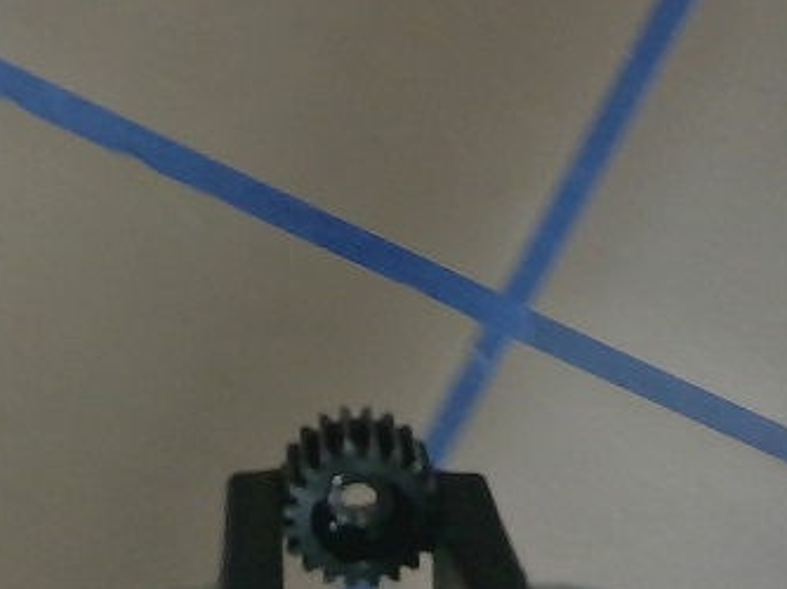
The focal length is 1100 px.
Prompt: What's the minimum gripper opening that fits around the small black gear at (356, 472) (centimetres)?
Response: 1.9

